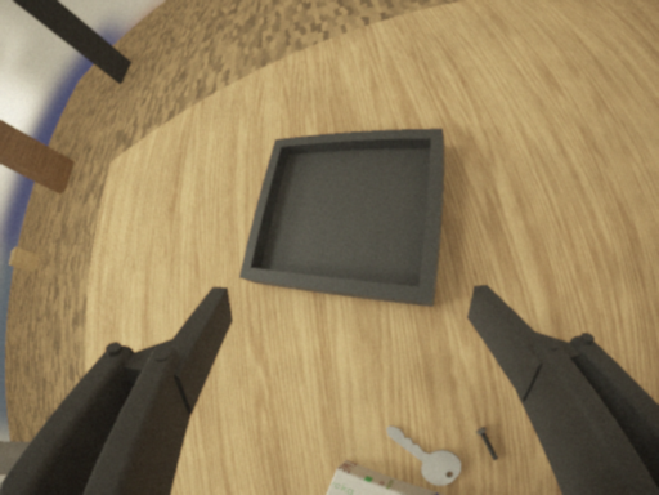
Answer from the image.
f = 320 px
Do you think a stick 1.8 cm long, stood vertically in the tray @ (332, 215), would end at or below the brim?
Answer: Nope
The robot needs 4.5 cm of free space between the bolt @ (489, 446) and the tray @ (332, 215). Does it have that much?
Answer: Yep
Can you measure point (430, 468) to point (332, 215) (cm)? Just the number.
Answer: 15.2
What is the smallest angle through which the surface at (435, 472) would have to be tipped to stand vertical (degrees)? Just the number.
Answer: 90
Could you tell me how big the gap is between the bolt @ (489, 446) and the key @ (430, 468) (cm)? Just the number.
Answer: 1.4
